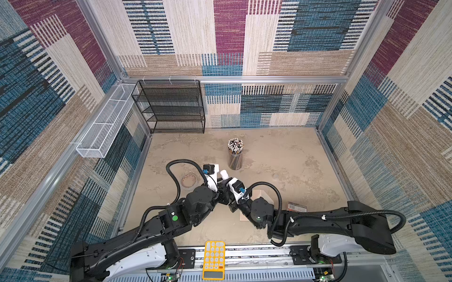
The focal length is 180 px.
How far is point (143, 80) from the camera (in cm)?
92.7
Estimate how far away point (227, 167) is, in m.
1.036
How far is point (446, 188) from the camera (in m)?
0.544
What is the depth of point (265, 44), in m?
0.836
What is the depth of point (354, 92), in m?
0.916
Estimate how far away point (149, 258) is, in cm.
58.4
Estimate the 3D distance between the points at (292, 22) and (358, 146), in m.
0.675
